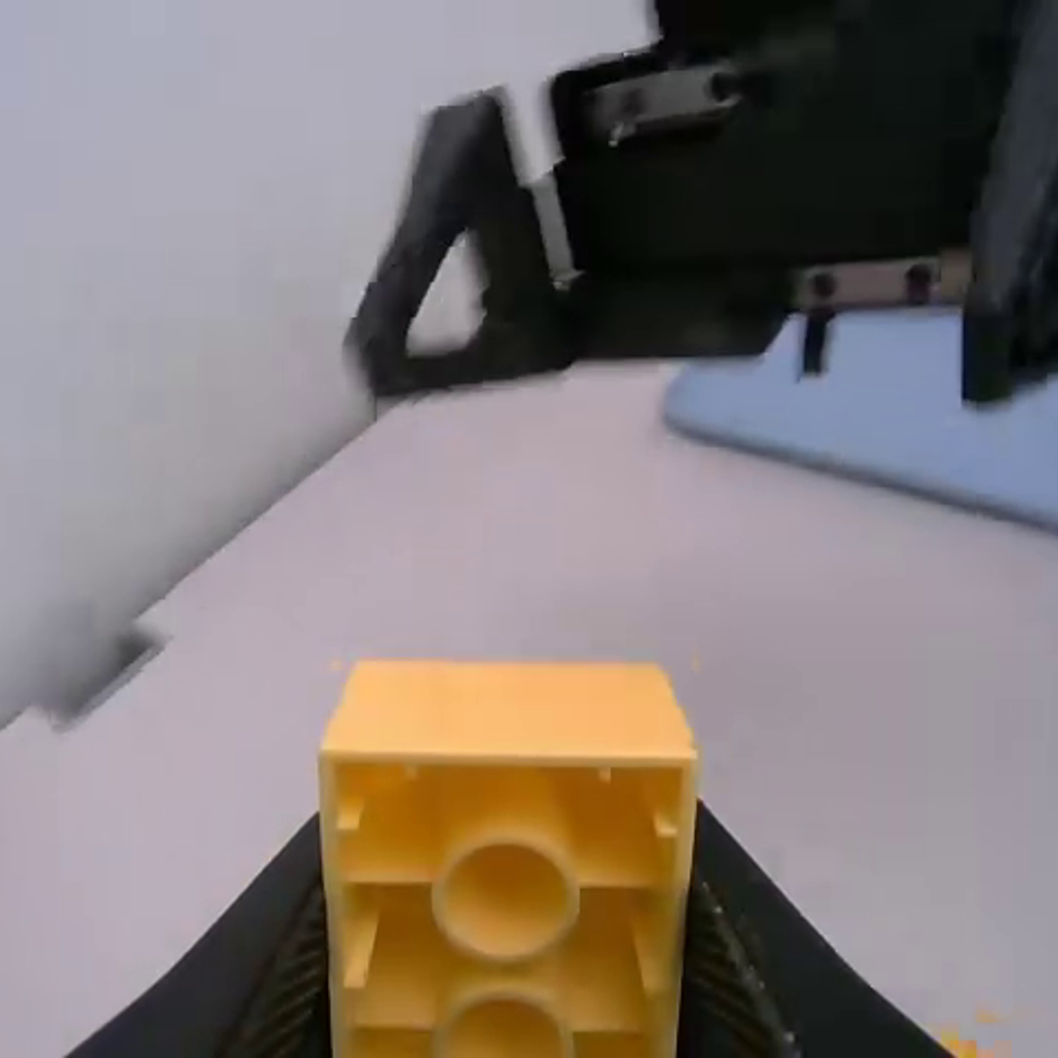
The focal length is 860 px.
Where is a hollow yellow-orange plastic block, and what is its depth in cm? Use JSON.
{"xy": [510, 803], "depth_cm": 7.5}
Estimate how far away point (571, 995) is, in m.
0.078
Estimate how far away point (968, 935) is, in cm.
33.3
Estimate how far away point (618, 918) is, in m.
0.079
